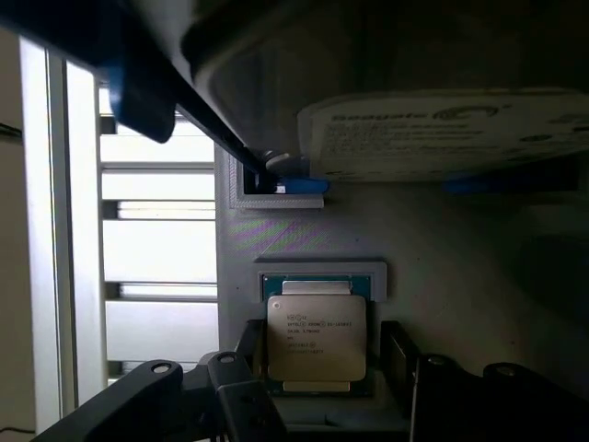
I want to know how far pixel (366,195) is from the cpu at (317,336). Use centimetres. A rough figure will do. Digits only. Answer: 6
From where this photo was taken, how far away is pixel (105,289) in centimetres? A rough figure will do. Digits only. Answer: 17
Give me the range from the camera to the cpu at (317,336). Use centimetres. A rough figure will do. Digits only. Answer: 15
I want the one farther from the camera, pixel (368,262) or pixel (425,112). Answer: pixel (368,262)
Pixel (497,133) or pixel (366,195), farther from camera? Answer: pixel (366,195)
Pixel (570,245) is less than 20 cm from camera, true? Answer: Yes.
